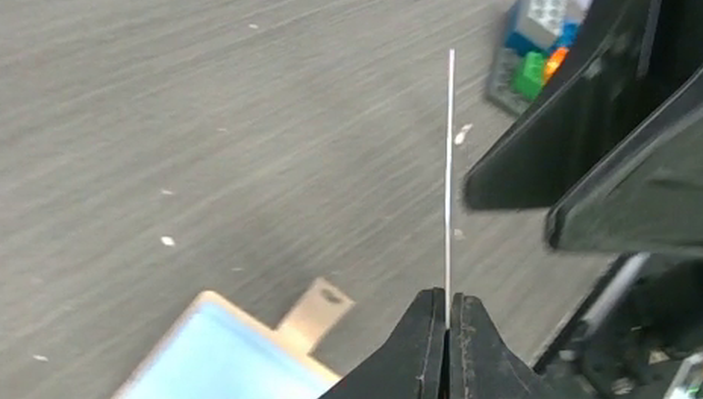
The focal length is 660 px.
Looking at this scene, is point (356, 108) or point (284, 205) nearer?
point (284, 205)

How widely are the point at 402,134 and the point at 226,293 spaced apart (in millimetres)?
178

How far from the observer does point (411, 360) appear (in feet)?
0.34

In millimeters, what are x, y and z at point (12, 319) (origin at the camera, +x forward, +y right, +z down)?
(308, -145, 53)

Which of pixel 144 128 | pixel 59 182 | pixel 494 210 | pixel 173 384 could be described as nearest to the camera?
pixel 494 210

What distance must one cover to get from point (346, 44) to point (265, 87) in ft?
0.27

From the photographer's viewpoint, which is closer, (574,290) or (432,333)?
(432,333)

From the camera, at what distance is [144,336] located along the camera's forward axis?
1.068ft

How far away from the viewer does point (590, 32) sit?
23.0 centimetres

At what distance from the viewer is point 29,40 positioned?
383mm

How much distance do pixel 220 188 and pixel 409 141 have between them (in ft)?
0.47

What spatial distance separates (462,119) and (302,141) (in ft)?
0.47

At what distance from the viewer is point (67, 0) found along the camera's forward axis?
40.6cm

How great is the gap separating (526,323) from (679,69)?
0.796ft

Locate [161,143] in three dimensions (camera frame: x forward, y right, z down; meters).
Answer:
(0.383, -0.102, -0.030)

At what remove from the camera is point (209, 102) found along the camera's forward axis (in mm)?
411

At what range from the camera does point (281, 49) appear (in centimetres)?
45.7

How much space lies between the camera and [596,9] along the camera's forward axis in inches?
9.23

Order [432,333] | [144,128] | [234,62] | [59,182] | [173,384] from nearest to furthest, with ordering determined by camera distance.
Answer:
[432,333], [173,384], [59,182], [144,128], [234,62]

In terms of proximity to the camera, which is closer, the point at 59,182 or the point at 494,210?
the point at 494,210

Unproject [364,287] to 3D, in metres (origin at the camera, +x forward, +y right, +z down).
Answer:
(0.387, 0.009, 0.052)

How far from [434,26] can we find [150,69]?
0.24 meters

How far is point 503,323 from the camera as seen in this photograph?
41.7 cm
